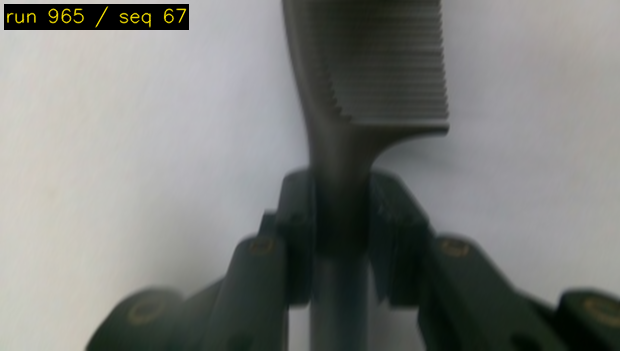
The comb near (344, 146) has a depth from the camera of 3 inches.
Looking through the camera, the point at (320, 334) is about 3 inches away.
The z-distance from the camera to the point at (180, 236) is 6 inches.
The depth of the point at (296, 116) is 6 inches.
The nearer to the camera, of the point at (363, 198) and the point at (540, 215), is the point at (363, 198).
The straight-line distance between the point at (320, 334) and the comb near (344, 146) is 2 inches.
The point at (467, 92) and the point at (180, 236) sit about 6 inches from each other.
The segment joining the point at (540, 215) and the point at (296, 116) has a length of 4 inches.
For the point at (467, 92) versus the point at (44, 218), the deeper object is the point at (44, 218).
